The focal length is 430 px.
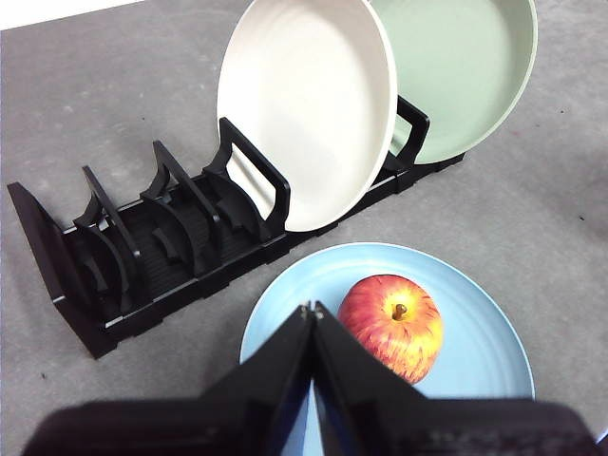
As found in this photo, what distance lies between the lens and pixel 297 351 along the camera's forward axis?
9.7 cm

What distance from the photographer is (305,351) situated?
0.104 meters

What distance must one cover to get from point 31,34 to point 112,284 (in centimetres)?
47.6

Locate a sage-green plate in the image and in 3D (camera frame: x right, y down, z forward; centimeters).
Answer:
(465, 67), at (14.7, -15.4, 41.4)

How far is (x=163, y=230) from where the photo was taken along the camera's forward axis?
1.222ft

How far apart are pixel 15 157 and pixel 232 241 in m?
0.260

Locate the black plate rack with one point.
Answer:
(142,256)

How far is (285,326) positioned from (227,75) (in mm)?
348

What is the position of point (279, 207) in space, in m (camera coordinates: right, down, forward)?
(-0.025, -0.017, 0.347)

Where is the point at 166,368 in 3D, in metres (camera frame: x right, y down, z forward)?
(-0.104, 0.100, 0.312)

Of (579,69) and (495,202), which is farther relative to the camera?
(579,69)

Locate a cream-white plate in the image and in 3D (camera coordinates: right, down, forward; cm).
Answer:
(305,104), at (-0.5, -10.5, 36.4)

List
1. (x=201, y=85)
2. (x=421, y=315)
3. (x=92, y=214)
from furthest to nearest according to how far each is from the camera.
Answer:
(x=201, y=85), (x=92, y=214), (x=421, y=315)

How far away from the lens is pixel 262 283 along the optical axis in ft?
1.185

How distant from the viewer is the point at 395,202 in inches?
16.79

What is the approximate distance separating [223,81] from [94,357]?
0.262 m

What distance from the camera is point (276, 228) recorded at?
0.358 meters

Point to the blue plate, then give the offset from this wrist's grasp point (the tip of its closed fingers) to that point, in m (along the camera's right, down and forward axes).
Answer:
(475,323), offset (0.123, 0.042, 0.204)

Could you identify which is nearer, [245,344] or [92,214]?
[245,344]

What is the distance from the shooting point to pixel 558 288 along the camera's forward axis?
14.64 inches

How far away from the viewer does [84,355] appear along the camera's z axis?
31.4cm
